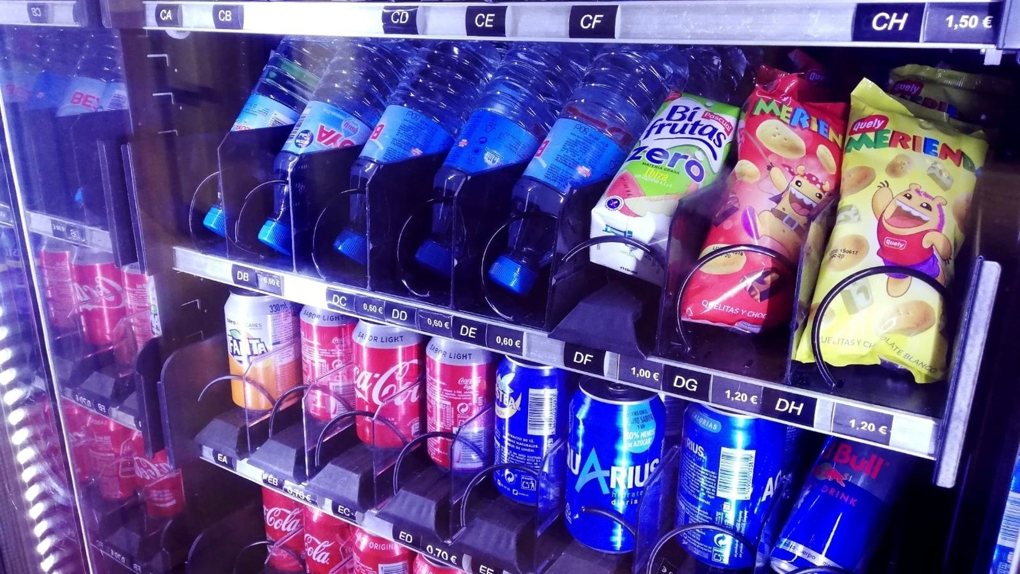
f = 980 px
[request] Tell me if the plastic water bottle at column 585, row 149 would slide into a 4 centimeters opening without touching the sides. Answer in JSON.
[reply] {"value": false}
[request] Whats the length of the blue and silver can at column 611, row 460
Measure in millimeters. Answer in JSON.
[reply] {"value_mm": 121}
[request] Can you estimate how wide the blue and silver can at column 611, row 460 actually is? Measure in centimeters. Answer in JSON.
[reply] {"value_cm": 7}
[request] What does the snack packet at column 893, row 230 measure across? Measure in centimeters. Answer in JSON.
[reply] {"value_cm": 8}
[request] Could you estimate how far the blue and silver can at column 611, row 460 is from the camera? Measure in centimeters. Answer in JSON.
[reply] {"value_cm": 71}
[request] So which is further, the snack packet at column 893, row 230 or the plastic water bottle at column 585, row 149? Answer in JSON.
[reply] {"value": "plastic water bottle"}
